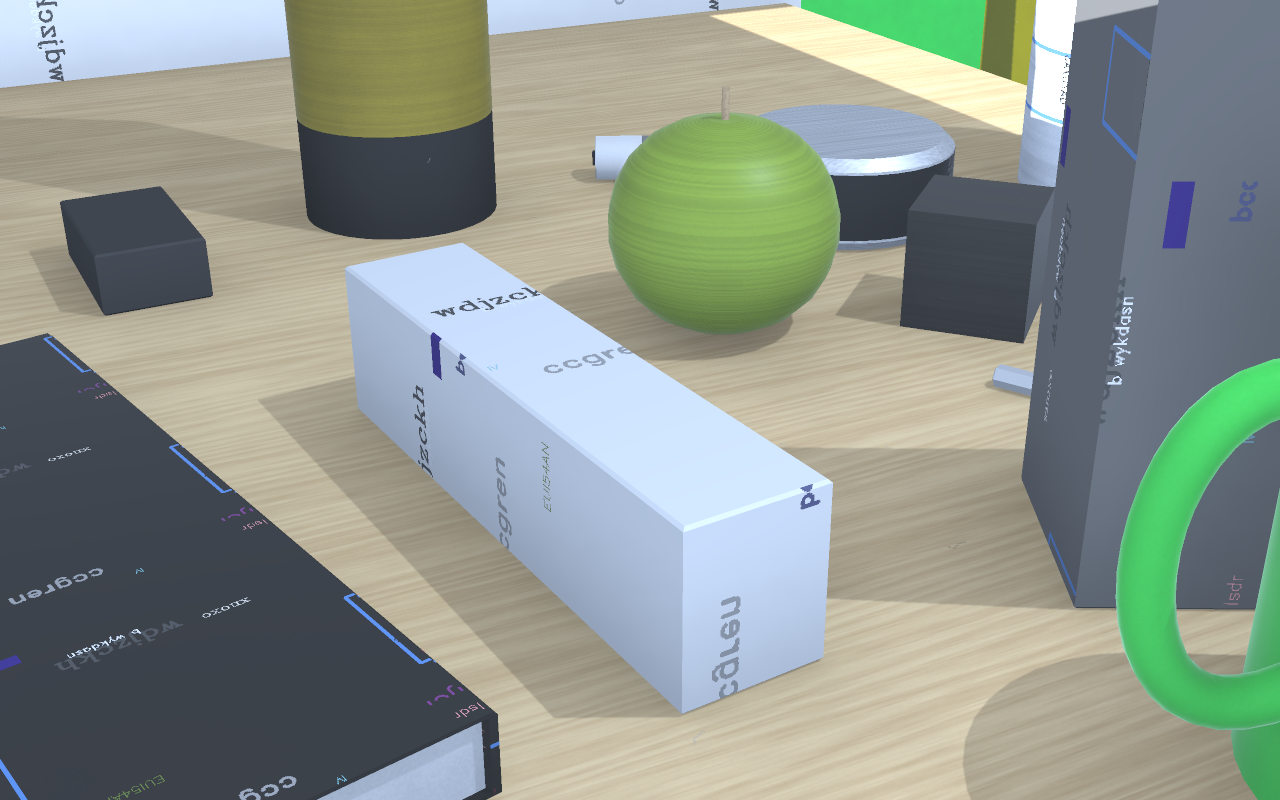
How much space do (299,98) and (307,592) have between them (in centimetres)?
30.3

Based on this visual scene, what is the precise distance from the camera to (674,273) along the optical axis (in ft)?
1.528

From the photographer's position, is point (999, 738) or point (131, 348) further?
point (131, 348)

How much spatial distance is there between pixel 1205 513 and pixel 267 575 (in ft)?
0.682

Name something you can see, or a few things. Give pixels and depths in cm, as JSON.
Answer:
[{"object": "box", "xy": [136, 250], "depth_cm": 51.3}]

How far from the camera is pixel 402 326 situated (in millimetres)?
403

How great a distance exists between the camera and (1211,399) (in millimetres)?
250

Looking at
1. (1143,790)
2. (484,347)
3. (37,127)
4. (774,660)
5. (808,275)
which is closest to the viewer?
(1143,790)

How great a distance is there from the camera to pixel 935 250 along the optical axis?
48.9 cm

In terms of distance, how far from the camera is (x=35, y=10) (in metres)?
0.792

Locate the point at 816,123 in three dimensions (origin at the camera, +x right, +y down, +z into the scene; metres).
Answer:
(0.069, -0.108, 0.599)

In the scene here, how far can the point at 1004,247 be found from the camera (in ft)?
1.577

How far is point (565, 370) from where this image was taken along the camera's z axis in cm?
36.6

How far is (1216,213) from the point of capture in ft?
1.021

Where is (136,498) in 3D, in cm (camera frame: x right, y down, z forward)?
(-12.0, 2.3, 36.3)

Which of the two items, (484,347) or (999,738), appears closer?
(999,738)

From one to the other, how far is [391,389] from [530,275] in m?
0.137

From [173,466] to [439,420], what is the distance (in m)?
0.067
